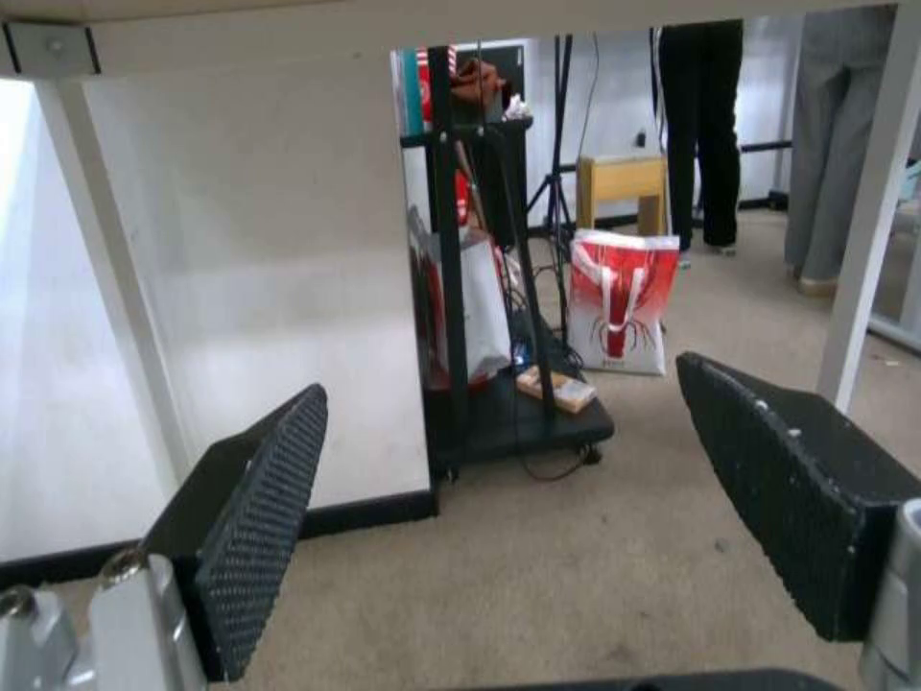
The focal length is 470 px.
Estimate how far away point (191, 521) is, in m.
0.082
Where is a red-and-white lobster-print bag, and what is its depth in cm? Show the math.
Location: (622, 276)
Opposite edges: (570, 298), (665, 305)
Size in the image = sqrt((665 - 570)^2 + (305 - 298)^2) = 95 px
Real size: about 26.5 cm
Distance = focal length * real size / size in the image = 470 * 26.5 / 95 = 131.1 cm
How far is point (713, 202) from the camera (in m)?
2.318
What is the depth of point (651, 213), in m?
2.280
